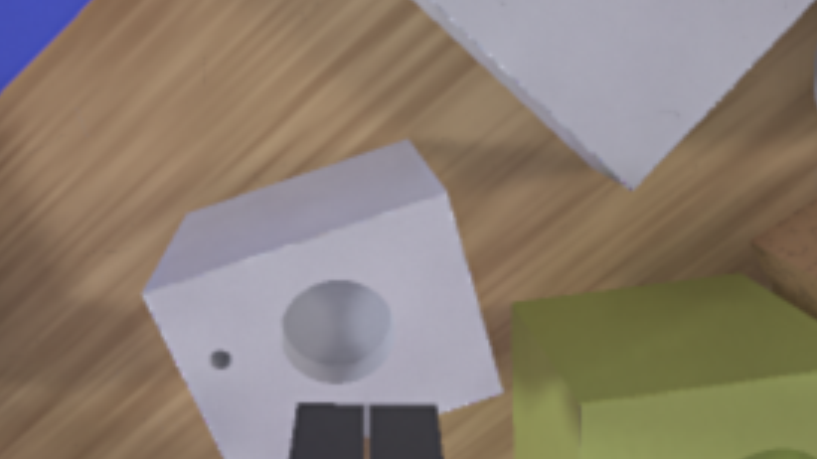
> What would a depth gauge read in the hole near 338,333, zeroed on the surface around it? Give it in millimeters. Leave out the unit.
9
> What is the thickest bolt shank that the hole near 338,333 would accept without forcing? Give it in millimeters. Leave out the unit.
26
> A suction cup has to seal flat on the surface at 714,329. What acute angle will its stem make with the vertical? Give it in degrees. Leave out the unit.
90
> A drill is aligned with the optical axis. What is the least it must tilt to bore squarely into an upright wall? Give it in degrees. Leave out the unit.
71
